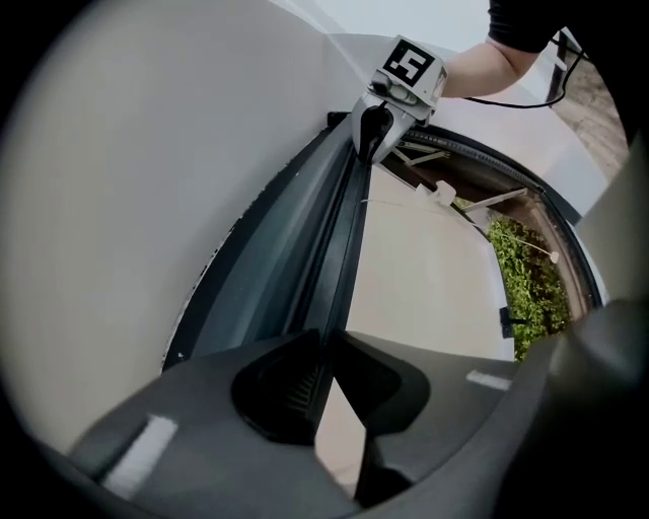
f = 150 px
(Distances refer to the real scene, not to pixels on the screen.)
Operator: Kindly provide the distance between the point at 425,253 and the point at 349,118.
Robot: Approximately 42.6 centimetres.
Operator: For the point at 389,172 and the point at 270,170, whose distance to the camera is larger?
Robot: The point at 389,172.
Operator: Now determine: the point at 319,284 or the point at 425,253, which is farther from the camera?
Robot: The point at 425,253.
